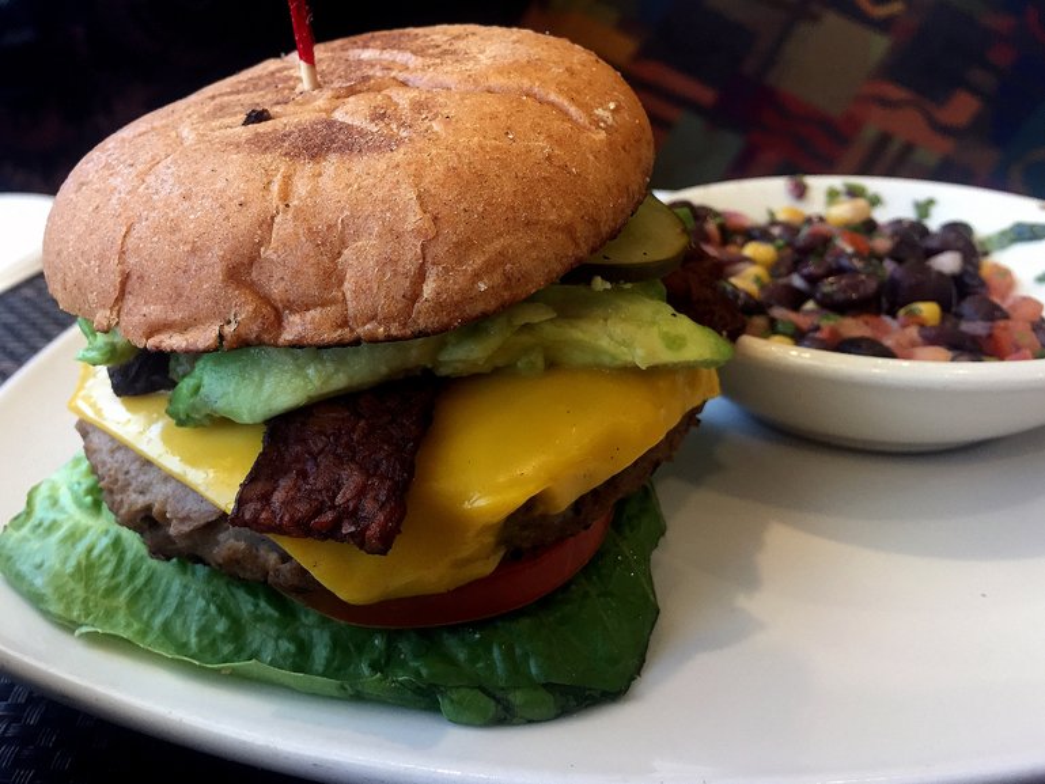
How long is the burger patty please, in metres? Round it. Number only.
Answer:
0.10
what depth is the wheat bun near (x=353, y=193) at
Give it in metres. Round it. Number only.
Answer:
0.24
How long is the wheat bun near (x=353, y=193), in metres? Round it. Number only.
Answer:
0.11
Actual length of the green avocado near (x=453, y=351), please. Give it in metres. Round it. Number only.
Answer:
0.10
